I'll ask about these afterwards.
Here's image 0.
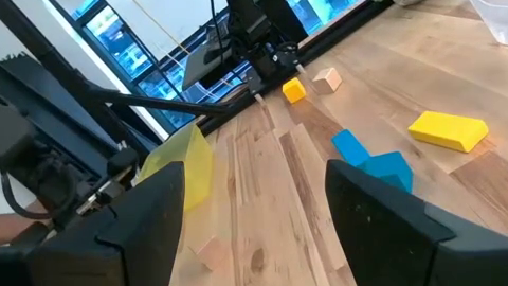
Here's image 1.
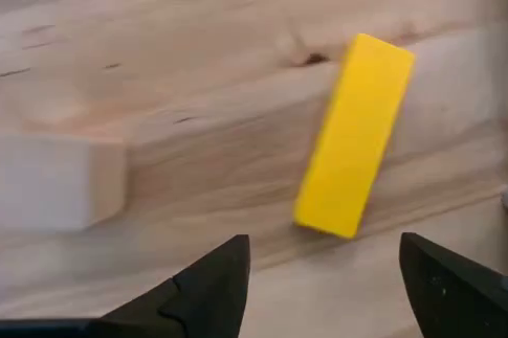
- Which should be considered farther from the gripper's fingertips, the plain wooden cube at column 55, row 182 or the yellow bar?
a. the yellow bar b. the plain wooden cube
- b.
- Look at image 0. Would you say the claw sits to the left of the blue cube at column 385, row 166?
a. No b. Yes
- b.
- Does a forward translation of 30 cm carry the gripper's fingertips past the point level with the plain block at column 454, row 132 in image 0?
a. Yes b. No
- a.
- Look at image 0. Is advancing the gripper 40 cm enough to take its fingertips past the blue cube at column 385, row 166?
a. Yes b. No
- a.
